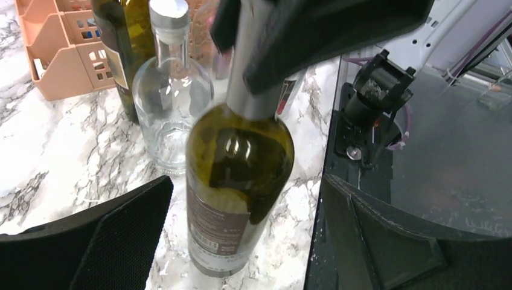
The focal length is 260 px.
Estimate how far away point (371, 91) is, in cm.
42.8
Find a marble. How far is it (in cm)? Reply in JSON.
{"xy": [75, 161], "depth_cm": 36.6}
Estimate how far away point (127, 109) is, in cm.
39.2
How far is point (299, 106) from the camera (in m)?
0.52
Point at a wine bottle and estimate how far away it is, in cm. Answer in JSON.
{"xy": [239, 159], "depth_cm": 14.1}
